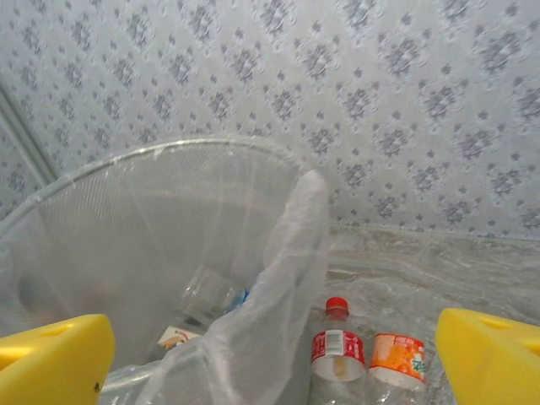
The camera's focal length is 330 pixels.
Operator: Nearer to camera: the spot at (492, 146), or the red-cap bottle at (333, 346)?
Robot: The red-cap bottle at (333, 346).
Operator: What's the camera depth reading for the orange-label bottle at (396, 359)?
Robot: 0.363 m.
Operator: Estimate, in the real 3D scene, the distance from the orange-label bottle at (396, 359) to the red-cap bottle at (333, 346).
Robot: 0.070 m.
